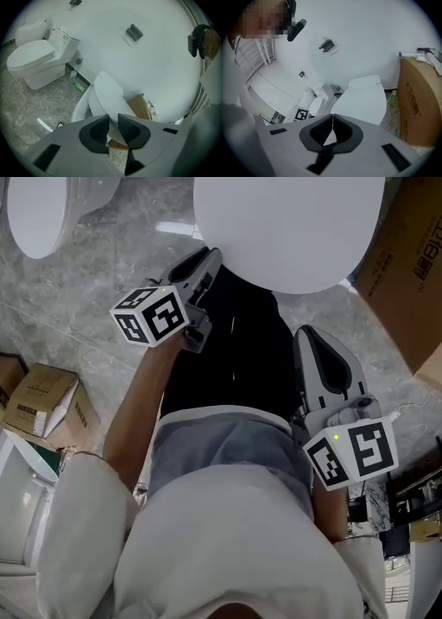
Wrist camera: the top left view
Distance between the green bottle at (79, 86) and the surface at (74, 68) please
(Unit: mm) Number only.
358
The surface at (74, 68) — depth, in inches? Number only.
30.6
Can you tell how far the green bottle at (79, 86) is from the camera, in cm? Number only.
75.7
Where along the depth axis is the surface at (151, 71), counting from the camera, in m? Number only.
0.631
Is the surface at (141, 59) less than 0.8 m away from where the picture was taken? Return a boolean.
true
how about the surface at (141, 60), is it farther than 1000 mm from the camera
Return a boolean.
false
